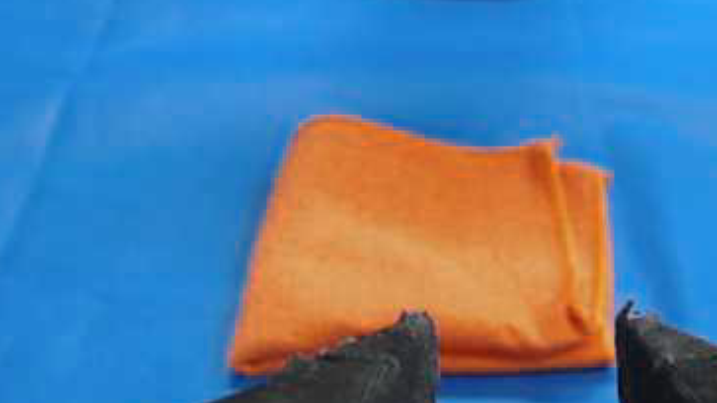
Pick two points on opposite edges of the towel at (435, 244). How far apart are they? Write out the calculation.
Real size ≈ 15.4 cm
Opposite edges: (253, 244), (611, 244)
Apparent size = 611 − 253 = 358 px
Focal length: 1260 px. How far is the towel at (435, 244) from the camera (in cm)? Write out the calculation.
Distance = focal length × real size ÷ apparent size = 1260 × 15.4 ÷ 358 = 54.2 cm
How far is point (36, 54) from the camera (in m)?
0.69
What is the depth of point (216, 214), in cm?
58.1
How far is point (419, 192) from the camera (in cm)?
57.5
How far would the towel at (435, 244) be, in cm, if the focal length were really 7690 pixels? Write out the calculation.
Distance = focal length × real size ÷ apparent size = 7690 × 15.4 ÷ 358 = 330.8 cm
